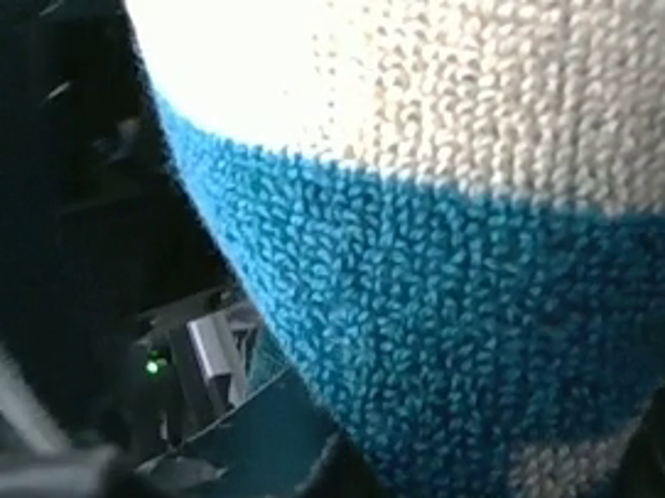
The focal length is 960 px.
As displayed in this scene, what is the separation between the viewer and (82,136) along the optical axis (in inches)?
5.77

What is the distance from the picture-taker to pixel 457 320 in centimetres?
7.6

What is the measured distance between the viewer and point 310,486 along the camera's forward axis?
0.237 feet

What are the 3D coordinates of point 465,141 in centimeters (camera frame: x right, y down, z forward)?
(1.0, -0.8, 6.9)

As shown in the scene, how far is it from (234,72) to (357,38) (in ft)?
0.039

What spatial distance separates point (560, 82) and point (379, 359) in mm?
28

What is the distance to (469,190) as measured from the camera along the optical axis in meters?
0.071

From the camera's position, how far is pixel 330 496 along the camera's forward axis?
7.3 cm

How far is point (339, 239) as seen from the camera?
0.077 meters

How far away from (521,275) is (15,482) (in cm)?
4.4

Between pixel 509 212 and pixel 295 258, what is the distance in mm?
19

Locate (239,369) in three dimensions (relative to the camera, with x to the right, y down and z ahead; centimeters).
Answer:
(-3.8, 5.1, 43.4)

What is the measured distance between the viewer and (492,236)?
2.82 inches

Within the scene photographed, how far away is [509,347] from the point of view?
7.6 centimetres

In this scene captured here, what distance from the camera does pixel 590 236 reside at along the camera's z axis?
0.071 m

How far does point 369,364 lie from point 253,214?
1.6cm

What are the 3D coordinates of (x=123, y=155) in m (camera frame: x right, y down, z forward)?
(-0.031, -0.014, 0.152)
